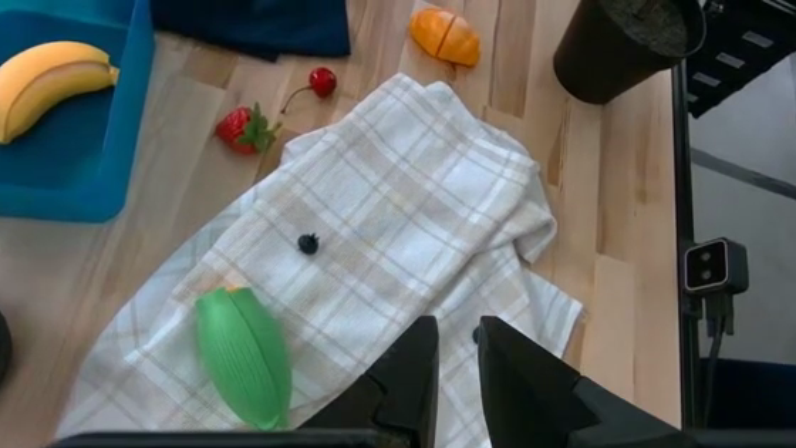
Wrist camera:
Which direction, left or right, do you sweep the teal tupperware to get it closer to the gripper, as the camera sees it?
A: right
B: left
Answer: A
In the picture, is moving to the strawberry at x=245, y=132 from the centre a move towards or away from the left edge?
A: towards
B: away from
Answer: A
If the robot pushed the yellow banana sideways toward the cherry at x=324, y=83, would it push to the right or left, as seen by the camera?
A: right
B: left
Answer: A
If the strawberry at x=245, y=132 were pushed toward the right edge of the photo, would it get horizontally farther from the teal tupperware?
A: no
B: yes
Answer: B
